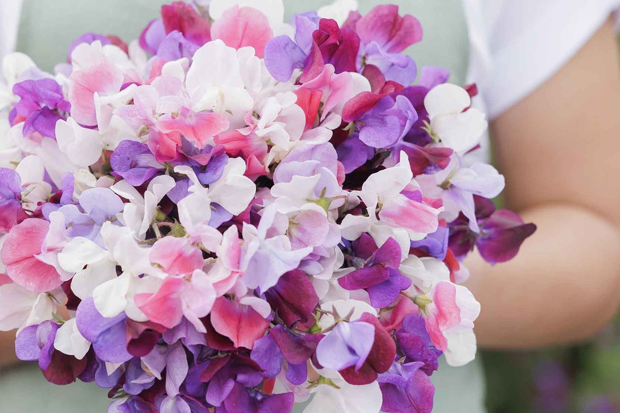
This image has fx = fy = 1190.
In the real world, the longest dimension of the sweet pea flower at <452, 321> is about 0.038 m.
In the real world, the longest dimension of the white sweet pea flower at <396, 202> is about 0.035 m.
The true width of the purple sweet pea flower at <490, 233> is 0.031 m.
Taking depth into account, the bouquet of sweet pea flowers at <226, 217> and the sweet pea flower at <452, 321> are 0.109 m apart.
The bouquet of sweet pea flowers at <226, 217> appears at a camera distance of 0.501 m.
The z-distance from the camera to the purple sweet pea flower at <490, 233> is 0.592 m.
